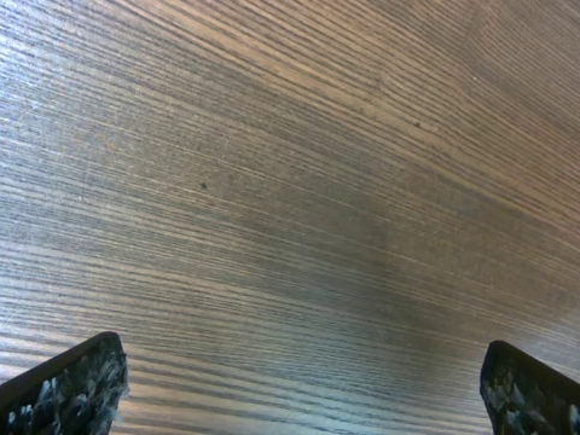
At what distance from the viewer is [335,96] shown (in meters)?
0.168

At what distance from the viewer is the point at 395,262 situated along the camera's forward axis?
7.64 inches

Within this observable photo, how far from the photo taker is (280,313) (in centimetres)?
17.9

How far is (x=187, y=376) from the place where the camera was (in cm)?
17.1

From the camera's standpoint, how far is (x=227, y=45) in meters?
0.151

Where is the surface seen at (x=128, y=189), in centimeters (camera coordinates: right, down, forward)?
(-6.0, -1.1, 14.9)

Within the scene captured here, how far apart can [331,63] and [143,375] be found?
15.2cm

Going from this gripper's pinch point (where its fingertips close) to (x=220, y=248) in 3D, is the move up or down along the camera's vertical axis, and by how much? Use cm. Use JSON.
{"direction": "up", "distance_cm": 2.1}

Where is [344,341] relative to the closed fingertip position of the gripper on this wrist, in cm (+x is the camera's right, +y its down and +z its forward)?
(2.4, 2.7, 9.8)

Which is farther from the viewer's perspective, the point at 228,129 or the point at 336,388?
the point at 336,388

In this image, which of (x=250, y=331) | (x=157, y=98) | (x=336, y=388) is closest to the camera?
(x=157, y=98)

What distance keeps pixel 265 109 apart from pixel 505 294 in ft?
0.575

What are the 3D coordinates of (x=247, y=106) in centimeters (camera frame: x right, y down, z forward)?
(-1.7, -4.4, 15.7)

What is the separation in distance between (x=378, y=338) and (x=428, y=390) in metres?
0.052

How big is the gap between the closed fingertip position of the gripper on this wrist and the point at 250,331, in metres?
0.085

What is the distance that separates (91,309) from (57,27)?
0.331ft

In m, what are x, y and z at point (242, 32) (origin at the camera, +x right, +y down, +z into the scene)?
(-0.018, -0.071, 0.152)

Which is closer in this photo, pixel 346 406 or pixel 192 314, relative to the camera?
pixel 192 314

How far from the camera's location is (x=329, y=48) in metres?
0.164

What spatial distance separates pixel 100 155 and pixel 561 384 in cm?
15.0

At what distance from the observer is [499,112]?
19.8cm

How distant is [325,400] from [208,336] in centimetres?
7.2

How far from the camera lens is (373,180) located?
7.15 inches

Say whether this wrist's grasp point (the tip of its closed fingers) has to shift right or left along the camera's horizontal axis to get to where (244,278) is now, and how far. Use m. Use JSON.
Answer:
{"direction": "left", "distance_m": 0.023}

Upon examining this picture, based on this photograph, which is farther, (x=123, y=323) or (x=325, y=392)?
(x=325, y=392)

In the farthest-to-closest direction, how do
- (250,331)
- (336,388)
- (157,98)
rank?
(336,388), (250,331), (157,98)

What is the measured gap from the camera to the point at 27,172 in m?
0.138
